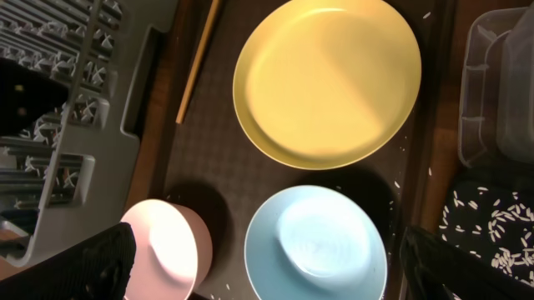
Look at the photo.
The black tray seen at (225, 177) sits 8.9 inches from the gripper's fingertips.
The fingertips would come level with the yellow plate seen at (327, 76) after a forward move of 8.5 inches.
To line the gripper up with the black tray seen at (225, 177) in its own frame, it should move 1.8 inches left and 3.6 inches down.
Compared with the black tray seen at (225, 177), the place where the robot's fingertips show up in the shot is lower.
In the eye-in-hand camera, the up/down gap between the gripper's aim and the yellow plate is 0.9 inches up.
